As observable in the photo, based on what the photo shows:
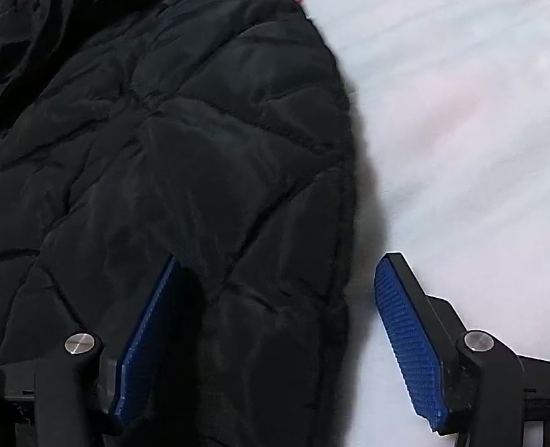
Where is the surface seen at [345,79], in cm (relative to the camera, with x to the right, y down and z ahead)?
(3.3, -6.6, 18.0)

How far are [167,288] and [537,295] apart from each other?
0.102 m

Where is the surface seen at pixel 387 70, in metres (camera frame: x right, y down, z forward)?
(0.051, -0.068, 0.170)

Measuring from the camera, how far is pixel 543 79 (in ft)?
0.411

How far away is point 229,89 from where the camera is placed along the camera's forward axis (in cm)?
14.7

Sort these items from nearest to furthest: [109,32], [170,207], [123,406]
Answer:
[123,406] < [170,207] < [109,32]

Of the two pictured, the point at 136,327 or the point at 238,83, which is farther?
the point at 238,83

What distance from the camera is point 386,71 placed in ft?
0.555

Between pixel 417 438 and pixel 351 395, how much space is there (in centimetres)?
2.4

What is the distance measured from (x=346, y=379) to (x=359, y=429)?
0.64 inches

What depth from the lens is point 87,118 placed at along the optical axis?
0.672 ft

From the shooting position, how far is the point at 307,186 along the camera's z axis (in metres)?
0.113

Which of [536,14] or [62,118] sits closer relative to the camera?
[536,14]

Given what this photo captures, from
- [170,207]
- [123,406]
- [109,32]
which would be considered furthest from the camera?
[109,32]

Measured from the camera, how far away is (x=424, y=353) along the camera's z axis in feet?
0.260

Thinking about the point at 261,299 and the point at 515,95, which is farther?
the point at 515,95

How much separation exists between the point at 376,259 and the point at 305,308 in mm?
36

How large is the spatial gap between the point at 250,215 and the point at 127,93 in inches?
5.22

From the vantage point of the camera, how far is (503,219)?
0.113 meters

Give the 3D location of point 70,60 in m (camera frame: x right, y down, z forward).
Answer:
(-0.165, -0.125, 0.277)

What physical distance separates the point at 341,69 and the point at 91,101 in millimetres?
141

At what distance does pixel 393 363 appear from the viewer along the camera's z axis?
11.1 cm

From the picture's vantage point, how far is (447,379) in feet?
0.232
